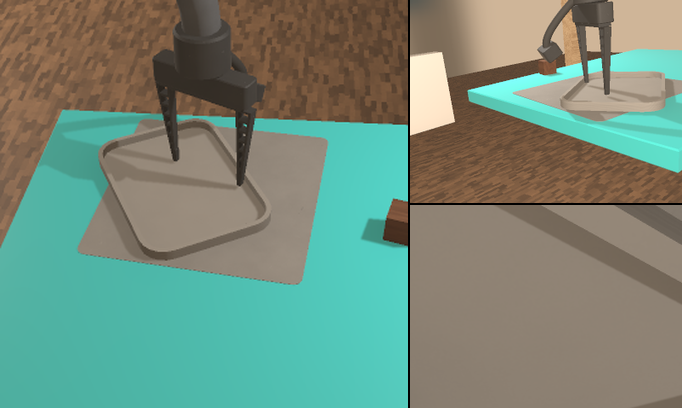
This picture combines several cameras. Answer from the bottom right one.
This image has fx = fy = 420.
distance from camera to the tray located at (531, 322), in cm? Depth: 9.6 centimetres.
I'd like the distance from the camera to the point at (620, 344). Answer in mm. 98 millimetres or so.
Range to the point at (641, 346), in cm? It's about 9.8 centimetres away.
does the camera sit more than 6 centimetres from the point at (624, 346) yep
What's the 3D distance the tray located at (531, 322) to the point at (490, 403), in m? Best guess: 0.029 metres.
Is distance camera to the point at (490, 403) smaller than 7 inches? yep
